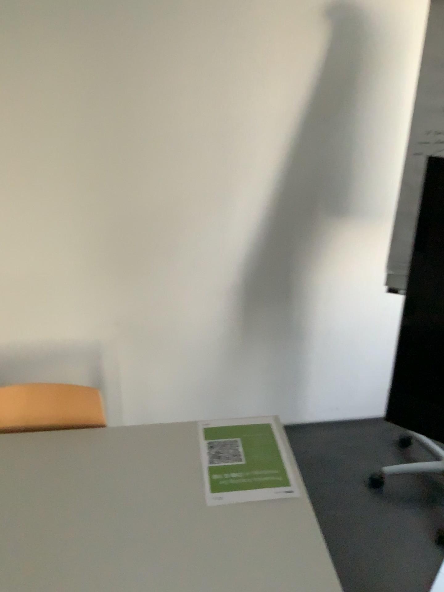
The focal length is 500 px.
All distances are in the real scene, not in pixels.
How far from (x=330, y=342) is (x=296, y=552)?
150cm

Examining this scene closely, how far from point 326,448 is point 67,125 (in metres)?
1.80

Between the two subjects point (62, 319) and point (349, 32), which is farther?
point (62, 319)

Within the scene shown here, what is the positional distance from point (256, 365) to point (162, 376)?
1.48 feet

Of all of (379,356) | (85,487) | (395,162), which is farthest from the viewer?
(379,356)

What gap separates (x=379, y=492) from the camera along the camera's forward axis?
2.08m

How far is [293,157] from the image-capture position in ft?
6.64

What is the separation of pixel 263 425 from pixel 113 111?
1.26m

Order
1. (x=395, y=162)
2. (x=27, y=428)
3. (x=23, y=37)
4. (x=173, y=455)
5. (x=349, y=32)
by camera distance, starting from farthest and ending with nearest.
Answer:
(x=395, y=162)
(x=349, y=32)
(x=23, y=37)
(x=27, y=428)
(x=173, y=455)

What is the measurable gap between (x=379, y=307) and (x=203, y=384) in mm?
912

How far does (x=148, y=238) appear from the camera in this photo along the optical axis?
2.05m

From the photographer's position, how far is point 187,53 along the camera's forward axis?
1813mm

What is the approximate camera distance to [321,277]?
88.6 inches

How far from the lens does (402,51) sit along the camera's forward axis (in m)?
1.95

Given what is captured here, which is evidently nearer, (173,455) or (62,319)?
(173,455)

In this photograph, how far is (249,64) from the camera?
6.11 ft

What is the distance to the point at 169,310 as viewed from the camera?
7.15 feet

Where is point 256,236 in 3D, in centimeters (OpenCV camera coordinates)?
(15, -23, 212)

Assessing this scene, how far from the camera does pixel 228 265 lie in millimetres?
2150

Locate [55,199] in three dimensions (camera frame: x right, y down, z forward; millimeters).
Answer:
(-643, -352, 1927)

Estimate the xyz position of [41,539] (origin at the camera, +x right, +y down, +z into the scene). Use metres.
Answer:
(-0.36, 0.50, 0.99)

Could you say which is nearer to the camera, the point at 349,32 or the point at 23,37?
the point at 23,37

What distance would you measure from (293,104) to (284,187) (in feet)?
1.07
